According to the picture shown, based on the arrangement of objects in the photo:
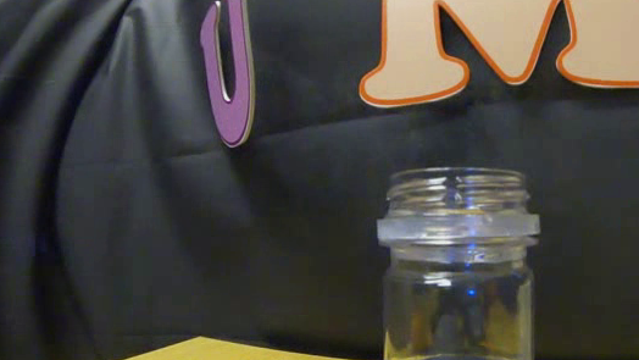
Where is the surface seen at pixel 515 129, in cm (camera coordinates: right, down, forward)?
(19.1, -6.4, 35.4)

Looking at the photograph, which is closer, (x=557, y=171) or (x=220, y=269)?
(x=557, y=171)

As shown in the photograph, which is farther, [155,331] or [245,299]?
[155,331]

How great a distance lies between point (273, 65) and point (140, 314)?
1.865 ft

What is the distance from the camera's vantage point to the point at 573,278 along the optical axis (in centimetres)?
31.0

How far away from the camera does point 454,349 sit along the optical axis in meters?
0.07

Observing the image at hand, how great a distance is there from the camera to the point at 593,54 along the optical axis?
307mm

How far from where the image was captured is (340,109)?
48.0 centimetres

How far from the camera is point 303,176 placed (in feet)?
1.69

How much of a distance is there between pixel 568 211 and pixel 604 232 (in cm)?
4.3

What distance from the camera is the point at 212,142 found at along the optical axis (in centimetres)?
62.6

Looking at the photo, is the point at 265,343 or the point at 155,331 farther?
the point at 155,331

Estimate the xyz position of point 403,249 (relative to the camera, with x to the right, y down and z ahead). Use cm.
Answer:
(1.9, 1.8, 8.7)

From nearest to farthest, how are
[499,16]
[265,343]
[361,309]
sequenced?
[499,16]
[361,309]
[265,343]

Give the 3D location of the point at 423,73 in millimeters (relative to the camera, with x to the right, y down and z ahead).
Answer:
(106, -137, 412)

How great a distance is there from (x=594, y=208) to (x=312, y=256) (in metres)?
0.35

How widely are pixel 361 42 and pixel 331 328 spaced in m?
0.43

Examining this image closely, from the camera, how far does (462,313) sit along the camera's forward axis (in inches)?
2.98

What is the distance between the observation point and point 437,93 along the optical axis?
15.84 inches

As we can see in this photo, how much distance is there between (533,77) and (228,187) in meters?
0.46

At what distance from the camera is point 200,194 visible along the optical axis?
62.7 centimetres

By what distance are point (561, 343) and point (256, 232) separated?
0.44 metres

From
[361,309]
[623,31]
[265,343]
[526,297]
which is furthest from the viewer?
[265,343]
